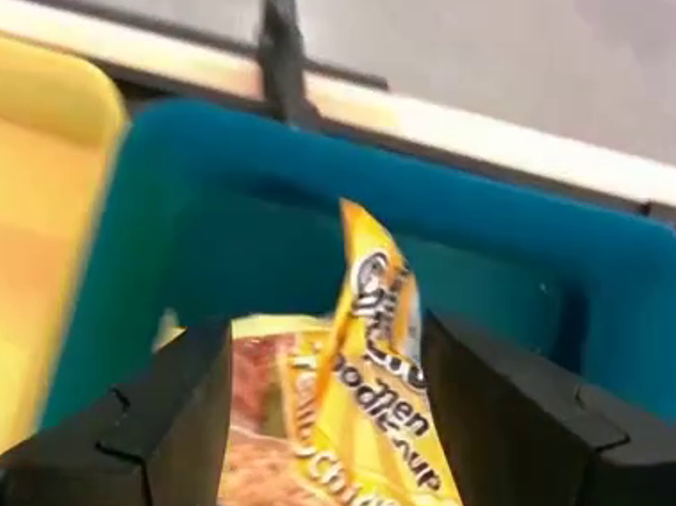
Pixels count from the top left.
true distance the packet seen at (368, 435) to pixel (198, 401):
11 cm
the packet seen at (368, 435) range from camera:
18 cm
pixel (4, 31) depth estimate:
23 cm
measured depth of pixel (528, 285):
25 cm
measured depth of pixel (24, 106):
21 cm
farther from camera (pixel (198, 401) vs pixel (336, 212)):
pixel (336, 212)
